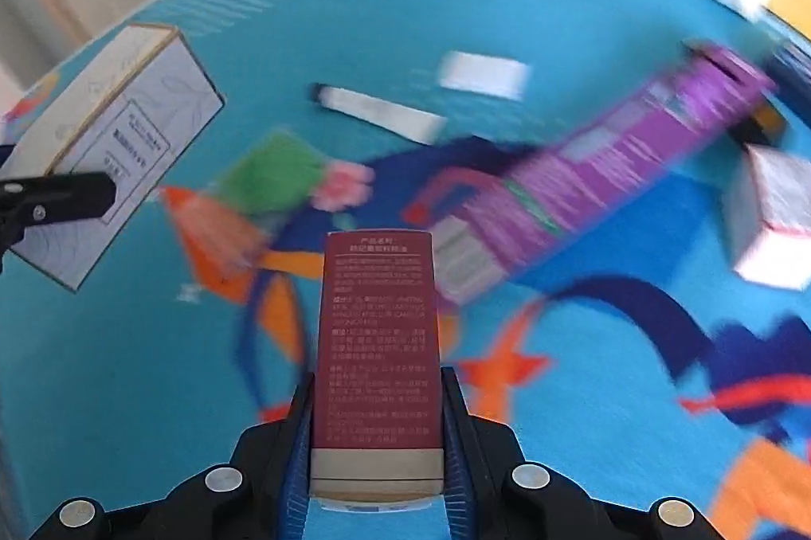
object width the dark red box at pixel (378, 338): 2.8 centimeters.
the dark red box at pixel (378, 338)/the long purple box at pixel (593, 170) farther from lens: The long purple box.
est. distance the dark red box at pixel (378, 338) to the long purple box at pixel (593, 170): 14.5 centimeters.
